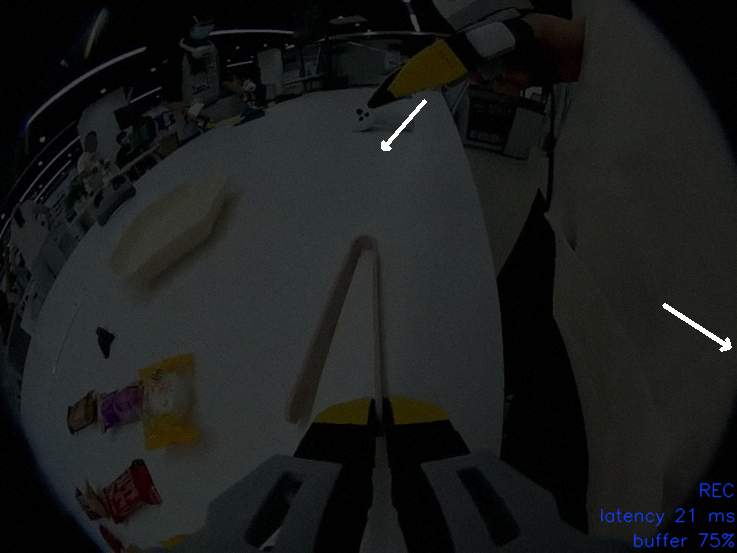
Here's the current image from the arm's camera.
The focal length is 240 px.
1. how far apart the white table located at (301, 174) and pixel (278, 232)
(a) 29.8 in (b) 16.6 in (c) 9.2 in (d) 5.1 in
d
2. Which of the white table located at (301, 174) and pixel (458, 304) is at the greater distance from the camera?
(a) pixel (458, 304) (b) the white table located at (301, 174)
b
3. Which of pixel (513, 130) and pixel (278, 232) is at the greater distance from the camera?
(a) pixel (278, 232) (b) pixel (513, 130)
b
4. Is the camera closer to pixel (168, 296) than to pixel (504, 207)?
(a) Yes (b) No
a
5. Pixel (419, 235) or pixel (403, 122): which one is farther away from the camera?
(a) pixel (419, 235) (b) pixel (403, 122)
b
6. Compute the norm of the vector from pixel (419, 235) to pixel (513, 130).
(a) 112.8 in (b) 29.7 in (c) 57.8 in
a
